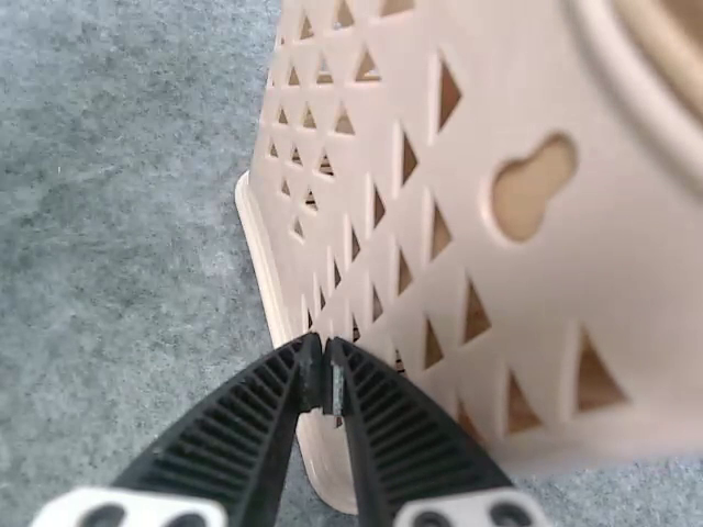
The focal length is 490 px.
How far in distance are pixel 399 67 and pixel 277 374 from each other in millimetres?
71

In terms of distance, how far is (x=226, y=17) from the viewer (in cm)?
26.4

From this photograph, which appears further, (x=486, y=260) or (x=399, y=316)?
(x=399, y=316)

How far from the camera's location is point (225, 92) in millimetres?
239

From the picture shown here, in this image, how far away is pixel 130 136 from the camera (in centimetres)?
21.2

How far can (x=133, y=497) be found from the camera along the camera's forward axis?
72 millimetres

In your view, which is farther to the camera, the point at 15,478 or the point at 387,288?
the point at 15,478

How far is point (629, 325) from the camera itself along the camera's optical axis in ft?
0.20

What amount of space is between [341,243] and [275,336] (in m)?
0.07

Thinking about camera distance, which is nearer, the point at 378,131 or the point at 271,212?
the point at 378,131

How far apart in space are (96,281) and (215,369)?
0.05 metres

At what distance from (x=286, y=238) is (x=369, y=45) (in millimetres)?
86

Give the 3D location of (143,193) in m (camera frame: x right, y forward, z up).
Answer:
(-0.088, 0.201, 0.029)

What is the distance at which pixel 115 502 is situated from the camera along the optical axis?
0.234 ft

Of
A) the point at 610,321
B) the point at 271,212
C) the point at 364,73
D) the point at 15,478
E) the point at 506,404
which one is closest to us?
the point at 610,321

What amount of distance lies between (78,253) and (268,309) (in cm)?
7.2

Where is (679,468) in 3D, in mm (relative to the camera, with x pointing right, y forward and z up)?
(135, 210, -87)

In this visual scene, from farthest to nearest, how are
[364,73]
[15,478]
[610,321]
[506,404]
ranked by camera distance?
[15,478] > [364,73] > [506,404] > [610,321]

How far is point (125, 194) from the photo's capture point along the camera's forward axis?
19.9 cm

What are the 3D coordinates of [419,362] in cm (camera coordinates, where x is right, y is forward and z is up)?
(1.2, 10.7, -2.1)

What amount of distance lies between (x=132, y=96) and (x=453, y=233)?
19.3 centimetres

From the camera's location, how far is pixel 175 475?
3.19 inches

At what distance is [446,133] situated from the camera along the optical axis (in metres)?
0.09
